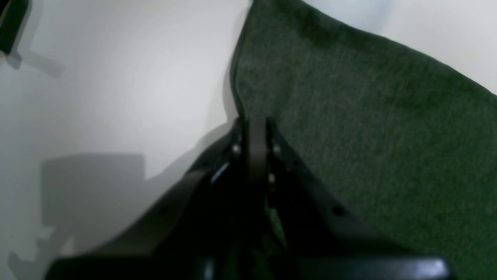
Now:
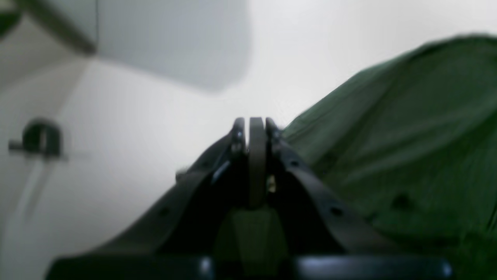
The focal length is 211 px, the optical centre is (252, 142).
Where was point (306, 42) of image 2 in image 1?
[464, 39]
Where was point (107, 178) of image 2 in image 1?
[74, 116]
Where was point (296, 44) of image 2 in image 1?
[452, 34]
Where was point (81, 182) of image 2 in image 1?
[19, 104]
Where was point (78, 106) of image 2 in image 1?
out of view
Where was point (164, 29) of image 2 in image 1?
out of view
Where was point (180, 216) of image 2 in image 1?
on the gripper
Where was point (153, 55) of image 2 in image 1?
out of view
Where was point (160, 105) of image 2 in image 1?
[216, 28]
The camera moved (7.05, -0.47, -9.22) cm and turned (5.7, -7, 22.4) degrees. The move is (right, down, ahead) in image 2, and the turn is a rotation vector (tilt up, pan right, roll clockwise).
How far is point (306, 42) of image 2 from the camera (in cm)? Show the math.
In image 1: (464, 39)
Lens distortion: too large to triangulate
Depth by eye ≈ 22.8 cm
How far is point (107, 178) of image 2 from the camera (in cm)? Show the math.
In image 1: (74, 116)
Lens distortion: small
With the camera's turn undone = (74, 116) rotated by (-5.7, 7, -22.4) degrees = (120, 197)
Parallax in y = 197 - 178 = 19 px
Pixels from centre = 197 - 142 = 55 px
Depth = (focal length × move down - pixels from centre × move ahead) / parallax = (211 × (-0.47) - 55 × (-9.22)) / 19 = (-99.17 - (-507.1)) / 19 = 407.93 / 19 = 21.5 cm
